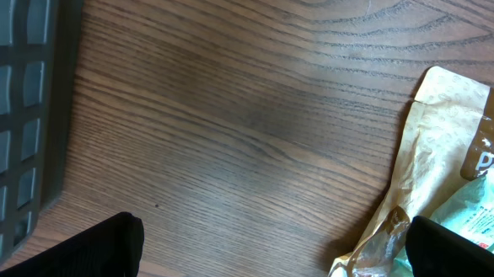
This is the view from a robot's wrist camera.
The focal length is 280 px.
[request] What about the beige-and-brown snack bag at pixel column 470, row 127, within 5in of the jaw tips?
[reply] no
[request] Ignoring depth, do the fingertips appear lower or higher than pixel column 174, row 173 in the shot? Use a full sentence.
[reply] In the shot, the fingertips appear lower than pixel column 174, row 173.
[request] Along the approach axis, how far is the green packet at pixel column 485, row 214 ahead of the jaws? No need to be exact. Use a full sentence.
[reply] Moving straight along its axis, the tool tip reaches the level of the green packet at pixel column 485, row 214 after 5cm.
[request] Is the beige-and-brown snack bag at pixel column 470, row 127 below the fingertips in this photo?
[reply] No.
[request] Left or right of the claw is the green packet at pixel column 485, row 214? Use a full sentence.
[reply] Aligning the TCP with the green packet at pixel column 485, row 214 requires a shift to the right.
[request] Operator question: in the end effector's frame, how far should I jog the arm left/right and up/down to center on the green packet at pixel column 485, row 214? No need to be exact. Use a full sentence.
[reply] To line the gripper up with the green packet at pixel column 485, row 214 in its own frame, it should move 13cm right and 4cm down.
